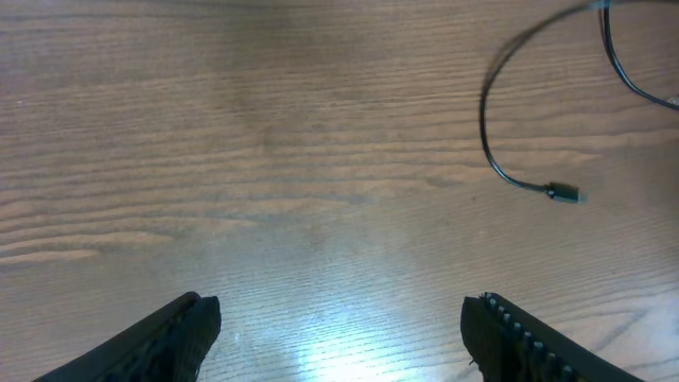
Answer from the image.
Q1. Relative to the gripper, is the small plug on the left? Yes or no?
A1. No.

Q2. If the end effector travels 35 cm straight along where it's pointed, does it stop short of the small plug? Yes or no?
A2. No.

